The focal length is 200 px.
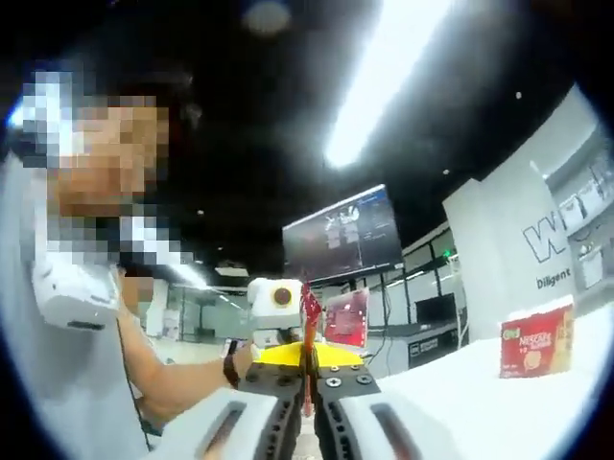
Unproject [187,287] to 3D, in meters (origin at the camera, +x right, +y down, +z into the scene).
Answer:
(-3.489, 1.104, 4.967)

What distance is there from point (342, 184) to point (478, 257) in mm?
2057

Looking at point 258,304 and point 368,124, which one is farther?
point 368,124

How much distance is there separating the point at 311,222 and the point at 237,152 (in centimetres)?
152.0

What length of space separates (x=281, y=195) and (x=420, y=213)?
2.259 meters

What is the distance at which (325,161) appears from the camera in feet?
6.875

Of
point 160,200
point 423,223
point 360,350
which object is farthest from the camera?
point 423,223

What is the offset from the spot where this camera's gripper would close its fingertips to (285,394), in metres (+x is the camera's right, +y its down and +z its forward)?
(-0.020, 0.000, -0.066)

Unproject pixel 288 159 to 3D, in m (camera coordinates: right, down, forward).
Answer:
(-0.235, -0.977, 2.064)

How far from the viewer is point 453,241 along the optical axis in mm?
3054

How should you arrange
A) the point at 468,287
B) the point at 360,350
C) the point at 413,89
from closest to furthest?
the point at 360,350 < the point at 413,89 < the point at 468,287

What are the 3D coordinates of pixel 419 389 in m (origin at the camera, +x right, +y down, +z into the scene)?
(0.344, 0.442, 0.448)

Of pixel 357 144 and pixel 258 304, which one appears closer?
pixel 258 304

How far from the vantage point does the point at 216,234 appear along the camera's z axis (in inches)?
135.17

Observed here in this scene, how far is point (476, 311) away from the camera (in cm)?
186.2

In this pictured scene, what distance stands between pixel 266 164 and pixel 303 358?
2313mm

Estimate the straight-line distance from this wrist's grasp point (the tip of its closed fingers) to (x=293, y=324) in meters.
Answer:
0.123

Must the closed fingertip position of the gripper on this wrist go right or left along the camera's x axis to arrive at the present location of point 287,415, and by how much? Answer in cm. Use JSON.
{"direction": "left", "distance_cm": 1.9}

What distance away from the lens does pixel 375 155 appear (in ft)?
6.494

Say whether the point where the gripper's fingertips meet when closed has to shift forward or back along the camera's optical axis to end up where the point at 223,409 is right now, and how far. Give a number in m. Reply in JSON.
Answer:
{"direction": "back", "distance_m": 0.080}

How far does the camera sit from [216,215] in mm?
2916

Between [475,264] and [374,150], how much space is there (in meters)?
1.945

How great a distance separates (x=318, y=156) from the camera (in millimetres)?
2042

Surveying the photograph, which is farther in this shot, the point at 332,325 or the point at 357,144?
the point at 357,144

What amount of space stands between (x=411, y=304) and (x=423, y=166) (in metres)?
3.192

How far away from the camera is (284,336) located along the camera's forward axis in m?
0.239

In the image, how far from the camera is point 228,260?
4458 mm
